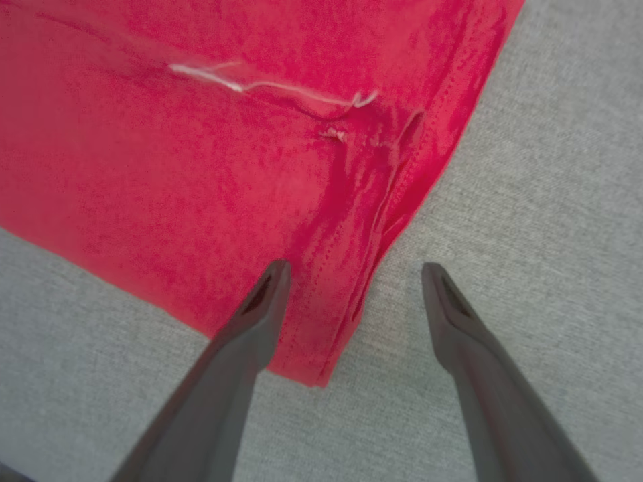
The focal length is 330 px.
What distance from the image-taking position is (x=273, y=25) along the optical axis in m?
0.116

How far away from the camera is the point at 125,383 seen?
143 mm

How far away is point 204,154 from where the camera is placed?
0.123 meters

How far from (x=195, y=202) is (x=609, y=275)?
0.156 metres

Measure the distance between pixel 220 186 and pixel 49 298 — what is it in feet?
0.298

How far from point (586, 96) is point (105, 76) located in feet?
0.580

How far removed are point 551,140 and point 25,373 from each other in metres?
0.241

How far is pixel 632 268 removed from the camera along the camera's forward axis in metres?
0.112

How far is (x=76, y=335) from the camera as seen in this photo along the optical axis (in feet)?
0.467

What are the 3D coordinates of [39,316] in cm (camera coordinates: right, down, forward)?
(-12.1, 3.2, 14.4)

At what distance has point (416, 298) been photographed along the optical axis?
0.397 feet

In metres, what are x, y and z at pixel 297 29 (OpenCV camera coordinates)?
(-0.009, -0.074, 0.115)

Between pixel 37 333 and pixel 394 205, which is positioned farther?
pixel 37 333

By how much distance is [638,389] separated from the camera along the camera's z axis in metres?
0.115

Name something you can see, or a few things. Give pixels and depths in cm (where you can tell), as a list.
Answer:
- bare grey worktop (619, 235): 11.2 cm
- thread (262, 83)
- garment (115, 175): 12.7 cm

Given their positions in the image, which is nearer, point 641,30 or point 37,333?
point 641,30

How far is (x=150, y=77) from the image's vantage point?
0.399ft
